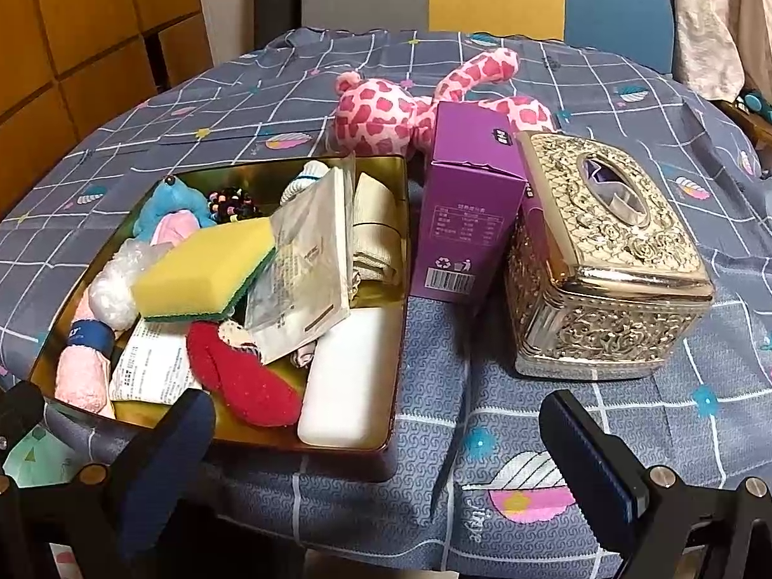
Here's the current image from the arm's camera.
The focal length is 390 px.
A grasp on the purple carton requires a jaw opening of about 60mm.
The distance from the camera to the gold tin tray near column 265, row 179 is 385mm.
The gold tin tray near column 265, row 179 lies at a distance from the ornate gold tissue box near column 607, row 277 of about 329mm.
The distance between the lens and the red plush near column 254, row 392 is 208mm.
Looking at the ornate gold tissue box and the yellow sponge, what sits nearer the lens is the ornate gold tissue box.
